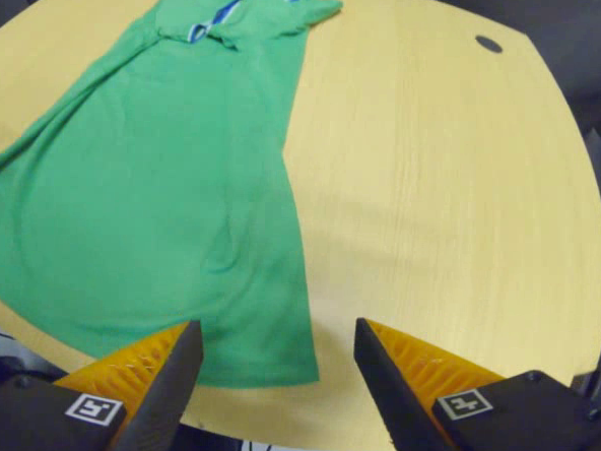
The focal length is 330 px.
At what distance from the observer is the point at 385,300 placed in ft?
0.718

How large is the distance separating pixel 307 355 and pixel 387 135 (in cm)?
21.6

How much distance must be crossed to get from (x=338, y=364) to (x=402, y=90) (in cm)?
29.9

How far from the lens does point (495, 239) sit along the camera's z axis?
0.245 metres

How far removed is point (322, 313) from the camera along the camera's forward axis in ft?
0.693

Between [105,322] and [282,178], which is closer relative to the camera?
[105,322]

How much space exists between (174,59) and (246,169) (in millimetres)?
186

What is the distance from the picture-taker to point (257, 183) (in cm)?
24.2

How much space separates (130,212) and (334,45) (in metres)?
0.316

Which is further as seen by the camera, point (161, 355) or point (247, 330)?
point (247, 330)

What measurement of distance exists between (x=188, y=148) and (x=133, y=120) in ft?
0.224

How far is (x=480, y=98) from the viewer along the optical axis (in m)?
0.327

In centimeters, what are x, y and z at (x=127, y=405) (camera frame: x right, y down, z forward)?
(-5.0, 6.5, 7.5)

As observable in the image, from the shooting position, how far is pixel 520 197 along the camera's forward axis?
26.6cm

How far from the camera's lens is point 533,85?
36.4cm

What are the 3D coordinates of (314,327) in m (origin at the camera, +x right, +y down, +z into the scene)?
(0.010, 0.077, 0.207)

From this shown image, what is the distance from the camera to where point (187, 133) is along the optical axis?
0.834 ft

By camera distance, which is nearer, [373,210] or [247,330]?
[247,330]

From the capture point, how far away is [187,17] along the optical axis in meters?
0.319

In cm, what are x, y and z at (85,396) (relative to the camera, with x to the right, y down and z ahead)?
(-6.0, 6.1, 6.8)

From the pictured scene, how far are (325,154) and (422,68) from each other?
212 mm

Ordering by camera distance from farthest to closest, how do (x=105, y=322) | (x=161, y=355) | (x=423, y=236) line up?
(x=423, y=236), (x=105, y=322), (x=161, y=355)

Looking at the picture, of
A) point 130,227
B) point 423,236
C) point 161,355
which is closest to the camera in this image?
point 161,355
